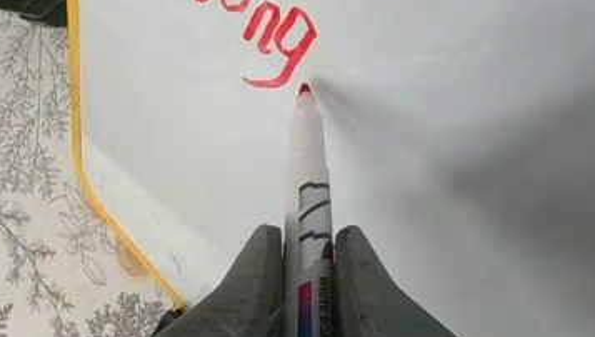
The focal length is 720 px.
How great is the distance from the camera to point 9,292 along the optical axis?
0.420m

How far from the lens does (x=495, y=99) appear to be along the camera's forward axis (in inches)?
6.07

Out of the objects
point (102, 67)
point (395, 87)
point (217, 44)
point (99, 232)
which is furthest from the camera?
point (99, 232)

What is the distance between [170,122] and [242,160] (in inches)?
1.62

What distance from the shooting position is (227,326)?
0.091 metres

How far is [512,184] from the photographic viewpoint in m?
0.162

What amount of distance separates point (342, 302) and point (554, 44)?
6.9 centimetres

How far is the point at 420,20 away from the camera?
0.159 metres

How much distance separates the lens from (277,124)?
0.719 feet

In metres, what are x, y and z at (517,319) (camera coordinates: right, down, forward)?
(0.057, 0.039, 0.185)

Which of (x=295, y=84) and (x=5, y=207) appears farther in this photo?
(x=5, y=207)

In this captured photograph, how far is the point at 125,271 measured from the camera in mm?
399

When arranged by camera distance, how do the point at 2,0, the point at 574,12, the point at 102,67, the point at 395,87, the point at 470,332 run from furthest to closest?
the point at 2,0 → the point at 102,67 → the point at 470,332 → the point at 395,87 → the point at 574,12

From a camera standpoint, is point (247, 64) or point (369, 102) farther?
point (247, 64)

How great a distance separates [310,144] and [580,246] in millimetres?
64

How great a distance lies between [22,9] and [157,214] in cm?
14.3

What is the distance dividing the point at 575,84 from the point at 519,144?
0.022 meters

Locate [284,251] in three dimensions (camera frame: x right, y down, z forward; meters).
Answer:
(-0.002, 0.016, 0.138)

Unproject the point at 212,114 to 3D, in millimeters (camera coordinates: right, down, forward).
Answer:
(-29, -18, 245)

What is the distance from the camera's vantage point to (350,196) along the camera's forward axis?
0.690ft

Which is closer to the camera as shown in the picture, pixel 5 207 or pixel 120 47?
pixel 120 47

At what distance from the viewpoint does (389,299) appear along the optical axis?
0.102 metres

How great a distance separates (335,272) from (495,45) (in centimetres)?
5.8
